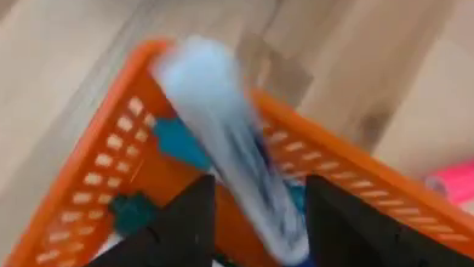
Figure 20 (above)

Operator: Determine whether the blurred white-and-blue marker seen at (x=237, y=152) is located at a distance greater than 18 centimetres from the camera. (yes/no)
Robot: no
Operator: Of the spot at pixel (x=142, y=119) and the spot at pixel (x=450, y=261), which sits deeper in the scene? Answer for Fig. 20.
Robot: the spot at pixel (x=142, y=119)
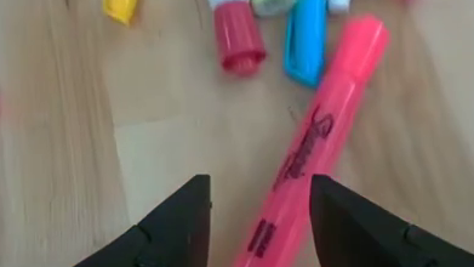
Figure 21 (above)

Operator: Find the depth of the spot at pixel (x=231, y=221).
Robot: 14.8 centimetres
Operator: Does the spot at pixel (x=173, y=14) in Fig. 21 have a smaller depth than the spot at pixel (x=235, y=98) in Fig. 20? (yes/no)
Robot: no
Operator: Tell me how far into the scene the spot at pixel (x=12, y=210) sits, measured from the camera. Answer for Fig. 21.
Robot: 14.6 centimetres
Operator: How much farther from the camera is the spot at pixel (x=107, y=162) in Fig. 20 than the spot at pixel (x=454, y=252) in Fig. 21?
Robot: 6.5 centimetres
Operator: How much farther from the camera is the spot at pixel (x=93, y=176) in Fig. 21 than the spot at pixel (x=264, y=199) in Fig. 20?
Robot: 3.5 centimetres
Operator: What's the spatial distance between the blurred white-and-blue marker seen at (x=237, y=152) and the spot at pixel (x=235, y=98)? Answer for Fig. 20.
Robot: 1.5 centimetres
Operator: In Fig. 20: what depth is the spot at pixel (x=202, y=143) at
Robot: 10.7 centimetres
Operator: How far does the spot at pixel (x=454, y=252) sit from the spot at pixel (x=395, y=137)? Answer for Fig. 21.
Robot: 9.6 centimetres
